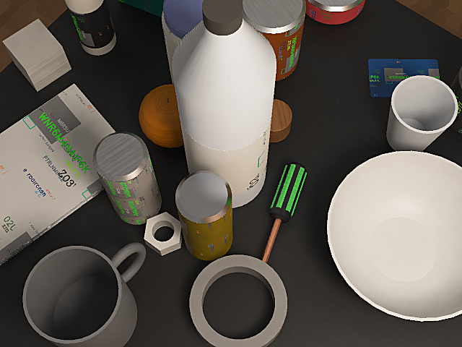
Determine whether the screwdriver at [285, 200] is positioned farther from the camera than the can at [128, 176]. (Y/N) Y.
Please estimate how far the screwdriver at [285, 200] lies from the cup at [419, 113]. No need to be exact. The distance is about 19 centimetres.
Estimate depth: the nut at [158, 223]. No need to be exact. Estimated at 74 centimetres.
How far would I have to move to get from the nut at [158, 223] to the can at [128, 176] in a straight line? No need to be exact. About 12 centimetres.
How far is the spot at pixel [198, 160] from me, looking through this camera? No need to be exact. That's 67 centimetres.
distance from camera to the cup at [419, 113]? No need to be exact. Approximately 79 centimetres.
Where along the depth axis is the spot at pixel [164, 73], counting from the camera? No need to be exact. Looks like 83 centimetres.
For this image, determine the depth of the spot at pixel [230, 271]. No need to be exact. Depth: 73 centimetres.
